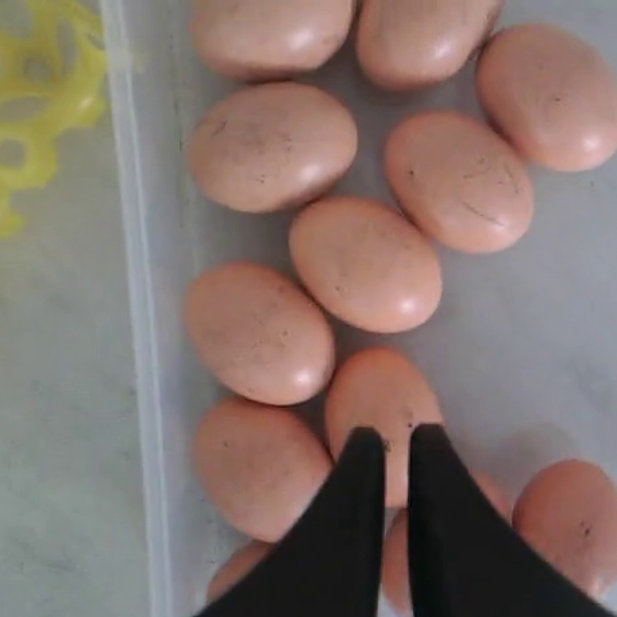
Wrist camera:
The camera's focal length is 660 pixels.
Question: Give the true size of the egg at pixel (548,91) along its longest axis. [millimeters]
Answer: I make the egg at pixel (548,91) about 57 millimeters.

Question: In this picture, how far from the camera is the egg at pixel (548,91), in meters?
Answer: I'd say 0.222 meters.

